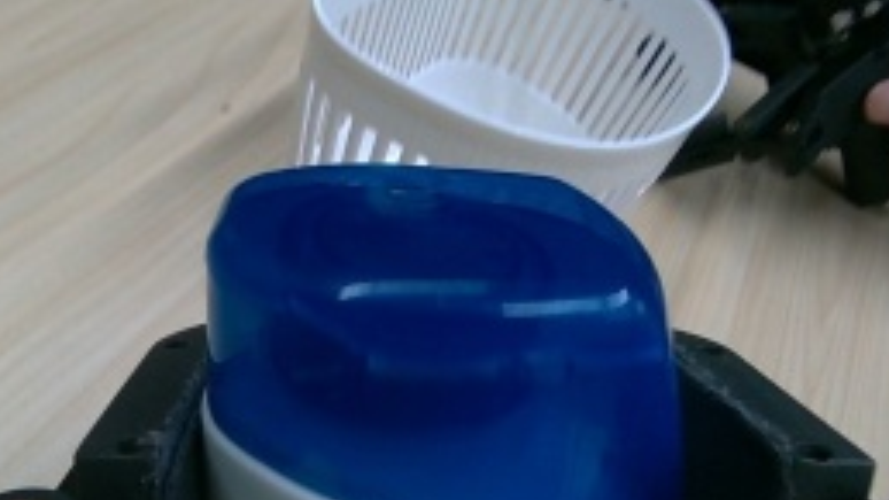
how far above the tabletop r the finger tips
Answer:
The drop is 0.119 m.
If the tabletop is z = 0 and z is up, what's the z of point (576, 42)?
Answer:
Its height is 0.059 m.
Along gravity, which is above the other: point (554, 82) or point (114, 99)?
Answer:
Point (554, 82) is higher.
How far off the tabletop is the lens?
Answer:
The camera is at 0.207 m.
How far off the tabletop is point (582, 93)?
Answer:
It's 0.044 m up.
